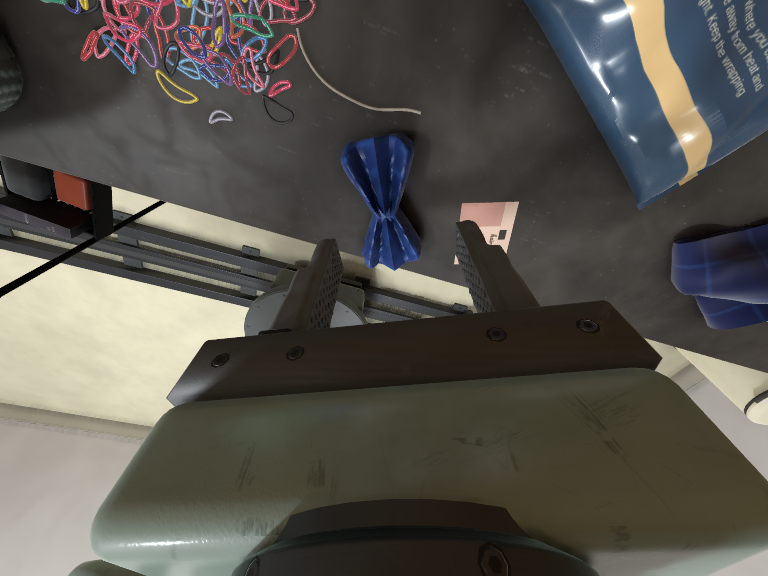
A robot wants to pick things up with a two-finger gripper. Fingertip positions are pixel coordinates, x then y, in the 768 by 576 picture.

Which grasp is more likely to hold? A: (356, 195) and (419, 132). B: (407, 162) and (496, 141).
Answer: A

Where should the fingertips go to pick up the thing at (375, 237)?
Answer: [[356, 208], [418, 200]]

